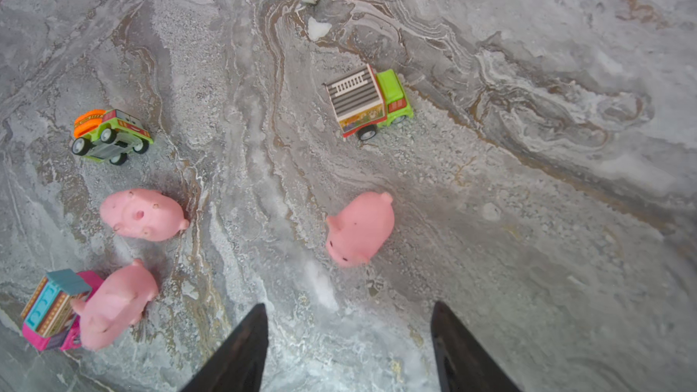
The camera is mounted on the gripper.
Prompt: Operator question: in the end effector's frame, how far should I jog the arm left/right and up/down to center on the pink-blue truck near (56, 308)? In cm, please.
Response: left by 18.5 centimeters / down by 5.7 centimeters

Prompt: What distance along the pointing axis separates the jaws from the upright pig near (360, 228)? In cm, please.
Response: 5.5 centimeters

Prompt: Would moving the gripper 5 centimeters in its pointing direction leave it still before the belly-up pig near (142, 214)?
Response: yes

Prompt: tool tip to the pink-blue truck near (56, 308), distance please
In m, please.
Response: 0.199 meters

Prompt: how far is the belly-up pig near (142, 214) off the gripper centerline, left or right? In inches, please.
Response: left by 5.5 inches

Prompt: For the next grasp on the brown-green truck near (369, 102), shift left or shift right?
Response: right

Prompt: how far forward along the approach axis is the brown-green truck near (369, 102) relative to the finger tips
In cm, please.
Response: 8.6 centimeters

